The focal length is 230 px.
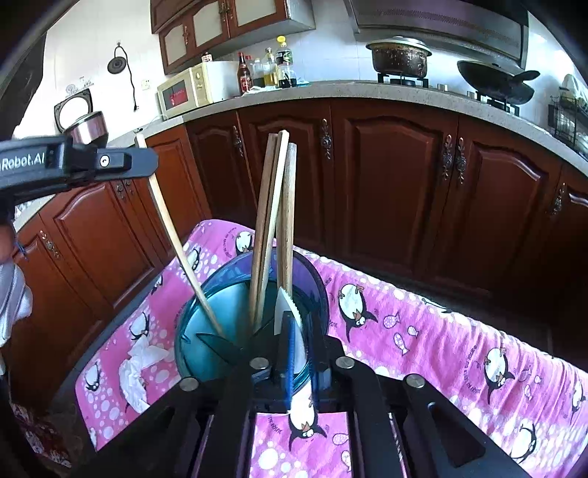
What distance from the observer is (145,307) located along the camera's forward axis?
1.047ft

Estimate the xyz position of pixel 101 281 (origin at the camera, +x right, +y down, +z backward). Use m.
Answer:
(-0.937, 0.097, -0.788)

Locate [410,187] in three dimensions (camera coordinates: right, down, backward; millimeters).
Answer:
(374, -242, -648)

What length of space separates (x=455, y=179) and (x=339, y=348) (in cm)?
70.9

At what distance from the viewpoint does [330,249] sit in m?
1.023

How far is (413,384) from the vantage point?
0.063 m

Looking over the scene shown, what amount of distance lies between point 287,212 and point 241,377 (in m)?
0.117

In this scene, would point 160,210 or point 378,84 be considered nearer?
point 160,210

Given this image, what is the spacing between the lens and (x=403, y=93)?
445 mm

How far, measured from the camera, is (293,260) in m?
0.172

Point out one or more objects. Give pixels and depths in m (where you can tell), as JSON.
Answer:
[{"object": "pink penguin cloth", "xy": [423, 331], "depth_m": 0.207}, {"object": "teal holder", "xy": [206, 320], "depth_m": 0.184}, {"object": "single chopstick", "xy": [176, 243]}, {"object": "white serrated utensil", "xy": [285, 307], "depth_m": 0.119}]

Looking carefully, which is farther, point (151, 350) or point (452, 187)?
point (452, 187)

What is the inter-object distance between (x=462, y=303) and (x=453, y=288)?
10.7cm

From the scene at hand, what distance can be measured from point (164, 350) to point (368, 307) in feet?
0.896

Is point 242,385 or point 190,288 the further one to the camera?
point 190,288

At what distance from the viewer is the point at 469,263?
0.678m

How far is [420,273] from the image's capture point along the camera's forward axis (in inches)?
33.02

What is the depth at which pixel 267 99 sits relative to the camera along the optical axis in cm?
65.8
